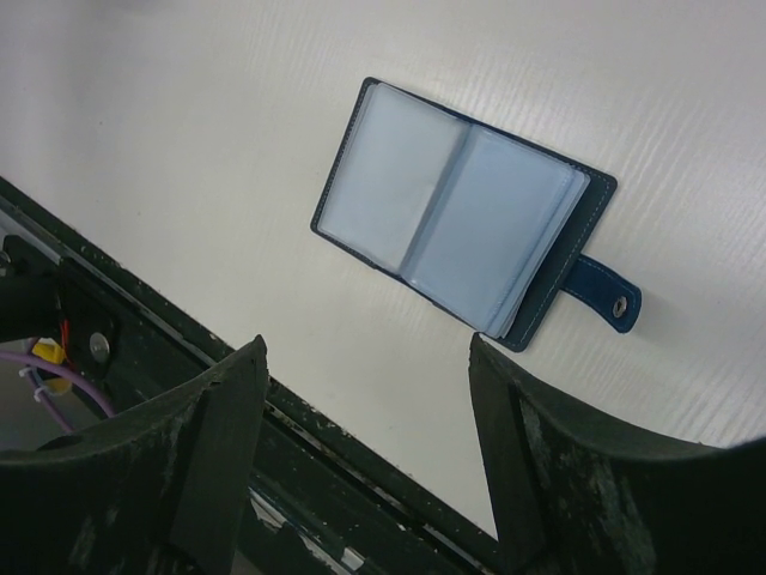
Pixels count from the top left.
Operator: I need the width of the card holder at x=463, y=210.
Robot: 3.9 in.
